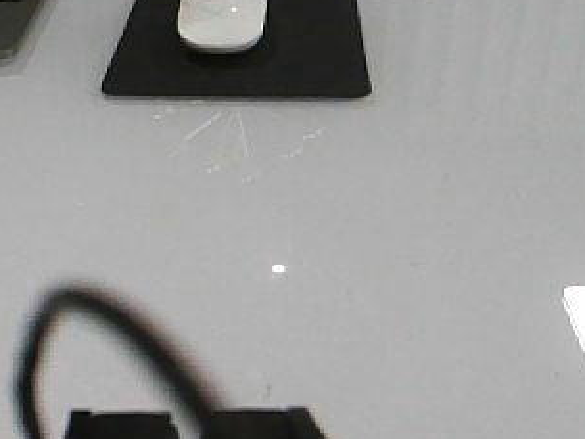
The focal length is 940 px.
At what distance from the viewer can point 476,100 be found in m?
0.570

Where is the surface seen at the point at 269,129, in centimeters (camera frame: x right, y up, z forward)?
(-1.3, 5.1, 53.2)

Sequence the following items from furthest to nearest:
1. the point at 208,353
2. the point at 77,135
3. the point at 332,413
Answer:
1. the point at 77,135
2. the point at 208,353
3. the point at 332,413

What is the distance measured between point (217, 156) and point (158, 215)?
0.216ft

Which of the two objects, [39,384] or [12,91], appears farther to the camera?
[12,91]

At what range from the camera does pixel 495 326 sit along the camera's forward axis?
391 mm

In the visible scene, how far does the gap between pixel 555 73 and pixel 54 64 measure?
0.313 m

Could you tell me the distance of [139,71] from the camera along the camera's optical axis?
1.939ft

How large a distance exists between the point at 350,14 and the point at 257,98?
15.3cm

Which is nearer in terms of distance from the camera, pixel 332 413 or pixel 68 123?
pixel 332 413

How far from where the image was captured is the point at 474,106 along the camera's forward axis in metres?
0.565

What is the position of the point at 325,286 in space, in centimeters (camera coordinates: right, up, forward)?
(1.4, -2.9, 40.8)

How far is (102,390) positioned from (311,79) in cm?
29.4

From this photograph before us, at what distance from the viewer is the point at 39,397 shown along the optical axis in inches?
13.48

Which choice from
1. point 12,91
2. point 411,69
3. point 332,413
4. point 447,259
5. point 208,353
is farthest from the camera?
point 411,69

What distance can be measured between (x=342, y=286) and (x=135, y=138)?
17.0 cm

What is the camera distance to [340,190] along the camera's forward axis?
477 millimetres

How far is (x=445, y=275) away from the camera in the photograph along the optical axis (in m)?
0.420

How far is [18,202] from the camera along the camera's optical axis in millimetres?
457

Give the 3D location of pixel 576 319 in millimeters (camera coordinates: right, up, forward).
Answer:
(113, -40, 398)

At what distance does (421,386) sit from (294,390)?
0.047 metres

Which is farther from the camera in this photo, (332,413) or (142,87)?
(142,87)

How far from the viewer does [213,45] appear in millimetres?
594
